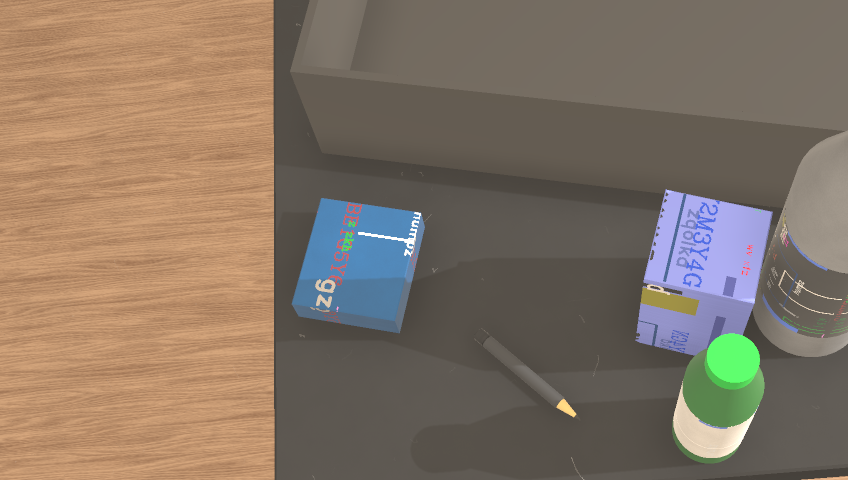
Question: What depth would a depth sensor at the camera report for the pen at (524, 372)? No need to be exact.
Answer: 85 cm

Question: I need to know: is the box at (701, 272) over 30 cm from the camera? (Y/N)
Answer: Y

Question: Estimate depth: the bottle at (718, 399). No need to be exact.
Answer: 71 cm

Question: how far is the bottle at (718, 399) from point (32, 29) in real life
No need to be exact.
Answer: 159 cm

